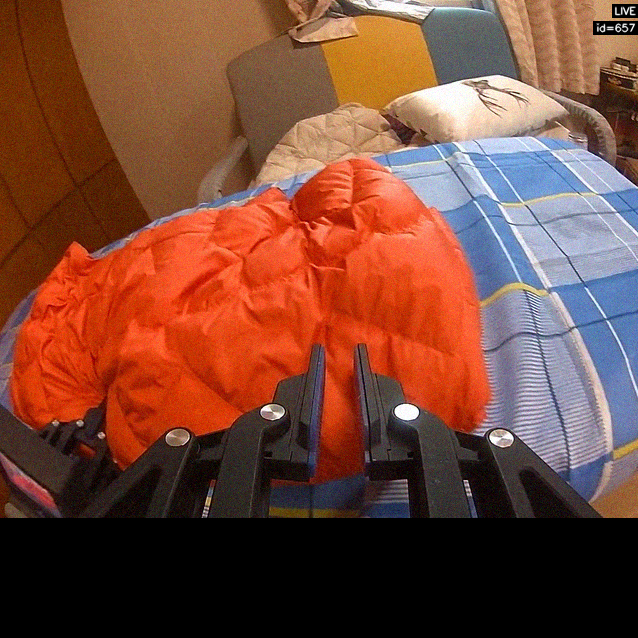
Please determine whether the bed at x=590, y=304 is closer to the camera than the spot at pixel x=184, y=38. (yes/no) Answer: Yes.
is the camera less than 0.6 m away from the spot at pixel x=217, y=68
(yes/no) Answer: No.
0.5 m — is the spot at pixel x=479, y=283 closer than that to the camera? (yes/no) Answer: Yes.
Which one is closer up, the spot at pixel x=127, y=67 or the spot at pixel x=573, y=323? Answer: The spot at pixel x=573, y=323.
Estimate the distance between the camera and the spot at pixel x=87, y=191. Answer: ~1.272 m.
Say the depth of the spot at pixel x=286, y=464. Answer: ~0.062 m.
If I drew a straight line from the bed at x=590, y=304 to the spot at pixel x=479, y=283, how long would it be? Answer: ~0.108 m.
